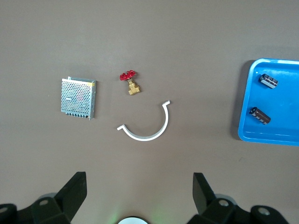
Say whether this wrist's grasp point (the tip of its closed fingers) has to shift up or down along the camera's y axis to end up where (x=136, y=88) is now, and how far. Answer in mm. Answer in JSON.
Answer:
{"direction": "up", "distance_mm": 144}

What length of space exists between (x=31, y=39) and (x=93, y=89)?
0.854ft

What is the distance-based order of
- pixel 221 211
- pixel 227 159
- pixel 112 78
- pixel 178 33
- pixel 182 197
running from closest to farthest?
1. pixel 221 211
2. pixel 178 33
3. pixel 112 78
4. pixel 227 159
5. pixel 182 197

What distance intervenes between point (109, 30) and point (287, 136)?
681 mm

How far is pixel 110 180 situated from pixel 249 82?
58.8cm

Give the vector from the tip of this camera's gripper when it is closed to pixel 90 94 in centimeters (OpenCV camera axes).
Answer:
(-18.5, -12.5, 41.8)

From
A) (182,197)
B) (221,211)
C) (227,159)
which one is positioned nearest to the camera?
(221,211)

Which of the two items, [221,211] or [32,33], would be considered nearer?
[221,211]

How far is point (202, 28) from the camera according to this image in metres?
0.55

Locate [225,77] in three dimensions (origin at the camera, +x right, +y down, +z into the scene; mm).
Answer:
(241, -117, 580)

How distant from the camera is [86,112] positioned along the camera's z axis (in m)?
0.60

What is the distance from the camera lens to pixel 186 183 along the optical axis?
66.7 cm

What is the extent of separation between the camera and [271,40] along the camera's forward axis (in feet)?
1.80

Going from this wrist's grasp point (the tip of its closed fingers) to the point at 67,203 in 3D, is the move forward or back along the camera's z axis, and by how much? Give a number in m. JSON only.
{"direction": "back", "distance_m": 0.046}

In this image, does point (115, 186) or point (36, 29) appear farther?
point (115, 186)

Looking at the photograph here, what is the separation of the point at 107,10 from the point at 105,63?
0.16 metres

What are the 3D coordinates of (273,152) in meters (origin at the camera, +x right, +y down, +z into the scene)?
(0.426, 0.134, 0.626)

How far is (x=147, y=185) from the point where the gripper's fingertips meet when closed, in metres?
0.56

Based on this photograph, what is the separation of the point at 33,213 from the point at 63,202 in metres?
0.02

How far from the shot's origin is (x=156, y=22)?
1.826 feet

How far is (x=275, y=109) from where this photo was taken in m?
0.59

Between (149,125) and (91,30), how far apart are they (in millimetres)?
361

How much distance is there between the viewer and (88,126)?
2.105 feet

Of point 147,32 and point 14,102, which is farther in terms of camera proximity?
point 14,102

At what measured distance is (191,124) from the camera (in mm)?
619

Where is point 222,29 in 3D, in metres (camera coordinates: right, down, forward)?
(0.219, -0.259, 0.551)

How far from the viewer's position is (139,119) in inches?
24.63
